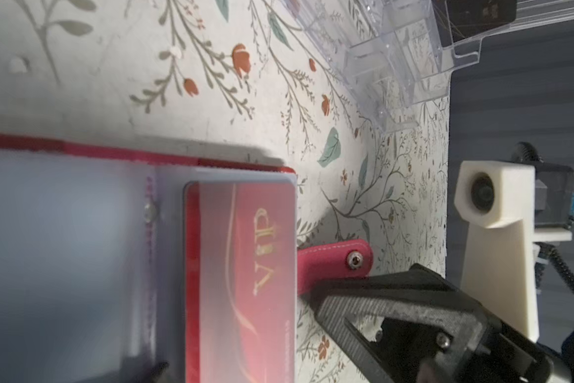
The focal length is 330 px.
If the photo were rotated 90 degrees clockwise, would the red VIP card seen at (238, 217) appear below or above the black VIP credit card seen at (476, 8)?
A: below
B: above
B

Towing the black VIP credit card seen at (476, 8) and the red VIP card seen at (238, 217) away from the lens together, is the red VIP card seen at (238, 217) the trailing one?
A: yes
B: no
A

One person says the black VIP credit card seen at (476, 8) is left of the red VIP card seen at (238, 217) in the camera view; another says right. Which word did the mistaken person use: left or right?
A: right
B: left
B

